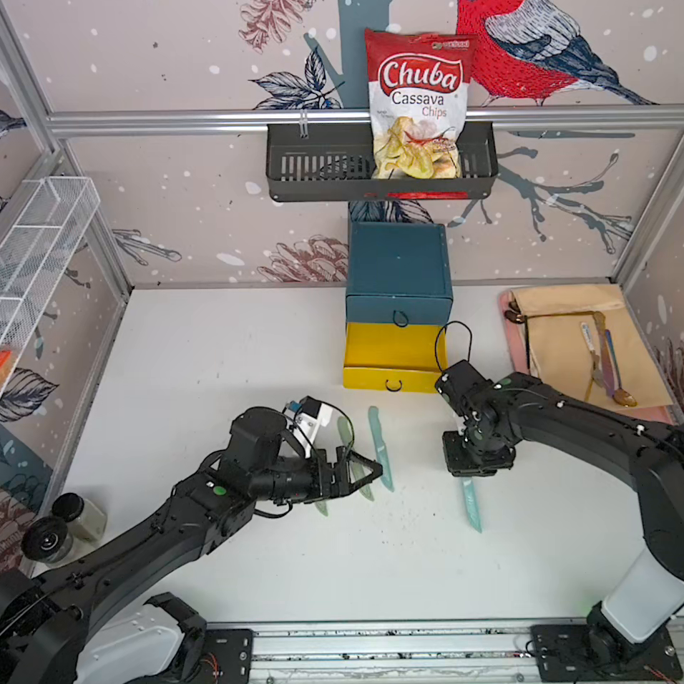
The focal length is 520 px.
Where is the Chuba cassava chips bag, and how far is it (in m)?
(419, 84), 0.834 m
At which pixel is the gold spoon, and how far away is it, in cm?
(624, 397), 100.7 cm
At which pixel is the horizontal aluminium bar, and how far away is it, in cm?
(56, 114), 94.4 cm
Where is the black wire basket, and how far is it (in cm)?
(310, 161), 95.8 cm
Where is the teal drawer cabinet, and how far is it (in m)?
(401, 272), 0.945 m
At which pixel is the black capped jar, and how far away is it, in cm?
(71, 507), 79.1 cm
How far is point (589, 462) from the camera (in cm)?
56.5
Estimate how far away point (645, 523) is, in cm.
49.7
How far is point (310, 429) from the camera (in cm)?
75.6
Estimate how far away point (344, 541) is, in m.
0.854
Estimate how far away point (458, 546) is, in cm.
84.9
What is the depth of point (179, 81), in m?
0.920
